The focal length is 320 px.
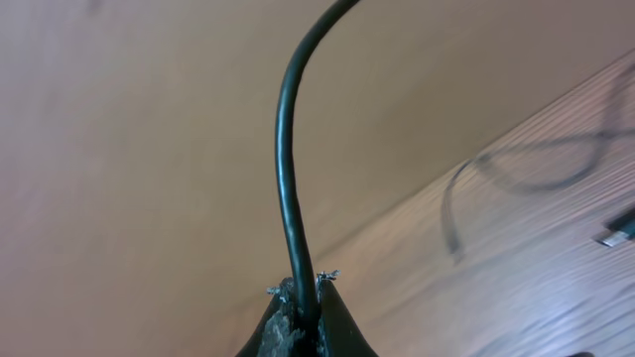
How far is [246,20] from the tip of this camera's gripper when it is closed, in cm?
31.7

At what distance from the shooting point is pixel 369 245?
0.60 meters

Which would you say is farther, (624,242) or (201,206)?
(201,206)

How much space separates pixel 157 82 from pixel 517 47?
0.45 meters

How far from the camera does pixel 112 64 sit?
0.34 meters

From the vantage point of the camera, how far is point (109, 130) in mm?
384

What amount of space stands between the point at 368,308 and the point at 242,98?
0.40m

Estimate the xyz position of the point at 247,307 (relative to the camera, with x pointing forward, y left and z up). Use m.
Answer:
(0.739, 0.155, -0.302)

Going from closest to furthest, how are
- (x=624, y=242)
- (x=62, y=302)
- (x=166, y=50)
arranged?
1. (x=166, y=50)
2. (x=624, y=242)
3. (x=62, y=302)

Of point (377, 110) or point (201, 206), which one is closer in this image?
point (377, 110)

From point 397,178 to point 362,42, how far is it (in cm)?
25.3

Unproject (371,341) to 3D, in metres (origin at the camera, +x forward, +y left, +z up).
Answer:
(0.516, -0.092, -0.266)

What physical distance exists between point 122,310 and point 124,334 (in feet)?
0.37

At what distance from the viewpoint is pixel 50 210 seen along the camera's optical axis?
1.468 feet

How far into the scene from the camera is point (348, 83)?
0.41 metres

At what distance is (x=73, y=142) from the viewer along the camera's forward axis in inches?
15.15

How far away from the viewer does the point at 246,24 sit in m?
0.34

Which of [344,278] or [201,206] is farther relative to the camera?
[344,278]

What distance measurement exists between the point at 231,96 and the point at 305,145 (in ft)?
0.41

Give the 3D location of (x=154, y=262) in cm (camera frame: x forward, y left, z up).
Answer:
(57.2, 28.7, -15.3)

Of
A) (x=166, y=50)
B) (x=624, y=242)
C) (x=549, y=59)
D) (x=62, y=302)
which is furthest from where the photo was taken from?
(x=62, y=302)

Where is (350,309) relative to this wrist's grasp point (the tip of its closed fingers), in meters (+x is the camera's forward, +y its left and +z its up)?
(0.471, -0.064, -0.200)

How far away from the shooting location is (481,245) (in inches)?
18.60

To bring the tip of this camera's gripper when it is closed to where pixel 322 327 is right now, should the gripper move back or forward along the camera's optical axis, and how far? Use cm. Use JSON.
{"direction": "back", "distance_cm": 3.0}

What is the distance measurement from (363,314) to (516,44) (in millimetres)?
466

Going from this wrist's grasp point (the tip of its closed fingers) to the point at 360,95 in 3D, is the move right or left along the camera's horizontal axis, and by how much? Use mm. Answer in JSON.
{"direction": "right", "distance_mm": 61}

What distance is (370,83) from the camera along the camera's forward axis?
41.5 centimetres
